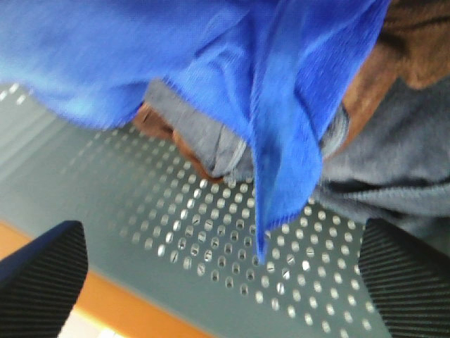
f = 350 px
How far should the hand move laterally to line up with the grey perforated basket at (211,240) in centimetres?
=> 0.7 cm left
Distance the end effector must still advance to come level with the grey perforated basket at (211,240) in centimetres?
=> ~11.2 cm
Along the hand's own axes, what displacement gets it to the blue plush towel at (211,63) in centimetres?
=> 0.5 cm left; 4.8 cm up; 11.8 cm forward
